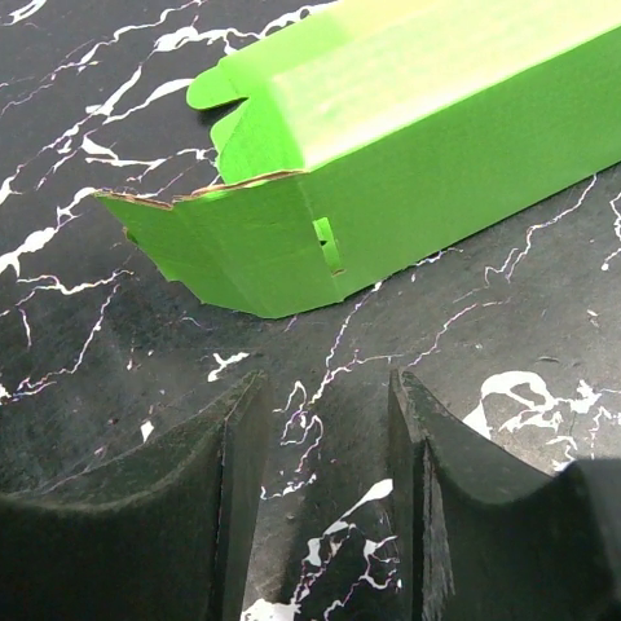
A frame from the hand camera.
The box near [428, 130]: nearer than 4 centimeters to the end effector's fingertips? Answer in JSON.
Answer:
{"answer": false}
